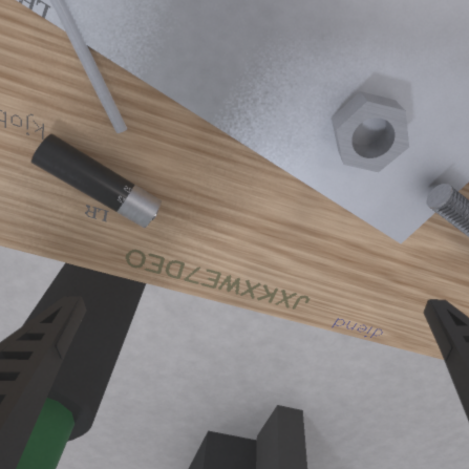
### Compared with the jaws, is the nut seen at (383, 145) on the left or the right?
The answer is right.

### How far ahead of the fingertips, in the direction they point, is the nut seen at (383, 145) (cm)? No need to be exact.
The nut seen at (383, 145) is 9 cm ahead.

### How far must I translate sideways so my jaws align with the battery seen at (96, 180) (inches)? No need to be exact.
3 in left, more or less.

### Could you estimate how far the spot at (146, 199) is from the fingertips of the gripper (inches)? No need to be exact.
The fingertips are 4 in from the spot at (146, 199).

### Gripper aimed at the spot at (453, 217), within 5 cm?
No.

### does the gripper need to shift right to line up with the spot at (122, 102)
No.

